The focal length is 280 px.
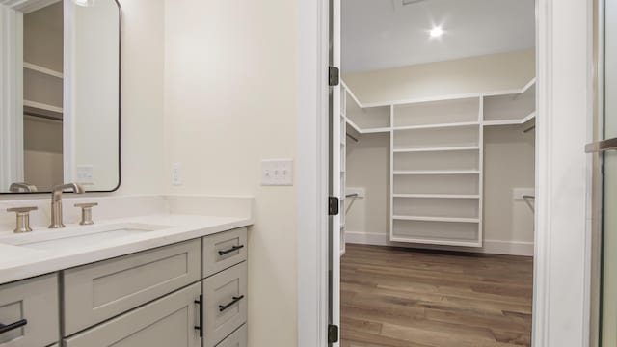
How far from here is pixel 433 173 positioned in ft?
11.8

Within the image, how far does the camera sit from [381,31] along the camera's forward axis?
3062mm

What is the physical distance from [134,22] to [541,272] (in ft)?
7.44

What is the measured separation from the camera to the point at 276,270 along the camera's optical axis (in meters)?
1.38

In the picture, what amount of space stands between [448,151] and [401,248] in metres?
1.49

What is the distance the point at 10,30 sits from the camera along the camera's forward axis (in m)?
1.05

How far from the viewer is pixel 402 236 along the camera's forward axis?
3.86m

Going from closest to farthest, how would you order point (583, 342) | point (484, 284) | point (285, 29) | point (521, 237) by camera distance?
point (583, 342)
point (285, 29)
point (484, 284)
point (521, 237)

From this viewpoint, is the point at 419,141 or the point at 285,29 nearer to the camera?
the point at 285,29

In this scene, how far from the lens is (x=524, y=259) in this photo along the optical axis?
3.35 metres

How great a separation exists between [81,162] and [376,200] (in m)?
3.60

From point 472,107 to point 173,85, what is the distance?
11.8ft

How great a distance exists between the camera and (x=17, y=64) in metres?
1.07

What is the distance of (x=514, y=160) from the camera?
3539mm

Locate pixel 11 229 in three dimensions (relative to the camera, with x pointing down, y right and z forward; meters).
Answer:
(0.21, -1.10, 1.03)

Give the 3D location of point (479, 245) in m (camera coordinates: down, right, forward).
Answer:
(0.89, 2.13, 3.44)

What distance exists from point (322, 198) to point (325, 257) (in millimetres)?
285

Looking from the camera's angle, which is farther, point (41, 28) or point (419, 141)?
point (419, 141)

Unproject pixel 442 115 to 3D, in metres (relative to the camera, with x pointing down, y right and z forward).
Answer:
(-0.80, 1.83, 3.79)

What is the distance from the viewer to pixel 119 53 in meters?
1.46

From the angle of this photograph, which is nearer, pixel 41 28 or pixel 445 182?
pixel 41 28

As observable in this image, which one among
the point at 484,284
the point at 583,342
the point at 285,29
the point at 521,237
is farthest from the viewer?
the point at 521,237

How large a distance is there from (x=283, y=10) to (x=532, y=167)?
3646mm
